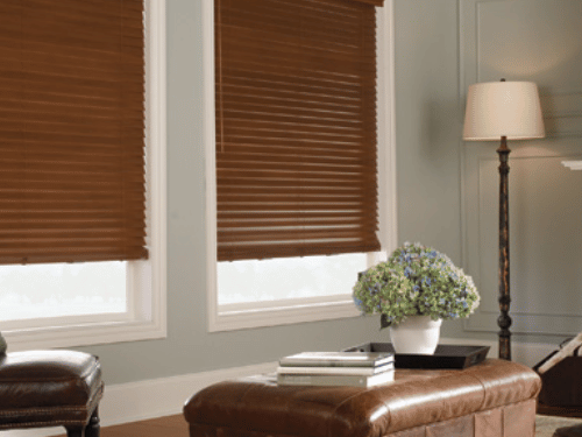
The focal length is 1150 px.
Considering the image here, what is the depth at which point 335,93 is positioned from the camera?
6.33m

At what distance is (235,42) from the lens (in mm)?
5725

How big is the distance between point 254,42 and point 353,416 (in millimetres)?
3218

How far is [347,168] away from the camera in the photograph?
641 cm

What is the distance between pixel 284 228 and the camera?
5.97 m

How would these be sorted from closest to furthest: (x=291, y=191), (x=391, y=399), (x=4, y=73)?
(x=391, y=399), (x=4, y=73), (x=291, y=191)

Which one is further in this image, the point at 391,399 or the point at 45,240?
the point at 45,240

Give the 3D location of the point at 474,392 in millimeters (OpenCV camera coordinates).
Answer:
(541, 512, 3376)

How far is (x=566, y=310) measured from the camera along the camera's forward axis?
6.58 metres

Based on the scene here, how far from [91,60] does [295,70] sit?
4.53 feet

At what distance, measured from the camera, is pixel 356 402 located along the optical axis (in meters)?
3.00

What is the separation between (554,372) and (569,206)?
1590 millimetres

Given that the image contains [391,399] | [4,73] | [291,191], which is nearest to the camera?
[391,399]

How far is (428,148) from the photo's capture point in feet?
22.8

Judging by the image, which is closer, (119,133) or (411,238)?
(119,133)

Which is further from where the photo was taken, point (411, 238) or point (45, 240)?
point (411, 238)

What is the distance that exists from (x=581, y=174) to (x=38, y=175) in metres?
3.21

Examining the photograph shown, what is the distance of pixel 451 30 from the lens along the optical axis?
699cm

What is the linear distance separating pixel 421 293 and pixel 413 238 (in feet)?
10.6

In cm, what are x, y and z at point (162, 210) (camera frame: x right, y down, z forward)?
(-59, -4, 531)

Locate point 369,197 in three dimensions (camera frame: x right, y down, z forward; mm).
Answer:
(450, -120, 6563)

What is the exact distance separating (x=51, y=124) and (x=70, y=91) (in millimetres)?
179

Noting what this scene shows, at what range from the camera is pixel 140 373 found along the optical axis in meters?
5.22
